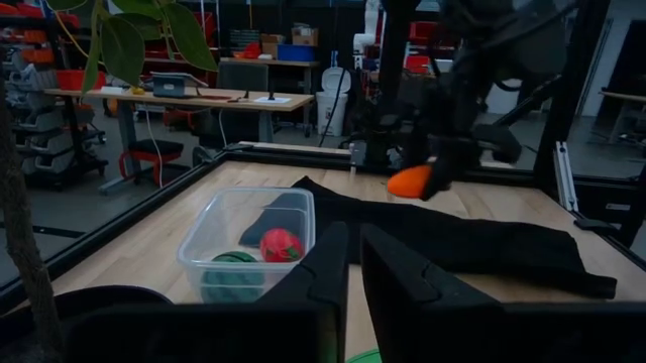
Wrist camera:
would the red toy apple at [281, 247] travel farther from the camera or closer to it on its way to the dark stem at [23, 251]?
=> Closer.
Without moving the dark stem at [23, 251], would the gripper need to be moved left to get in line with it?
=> Yes.
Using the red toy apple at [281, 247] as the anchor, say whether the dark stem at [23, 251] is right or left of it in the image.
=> Left.
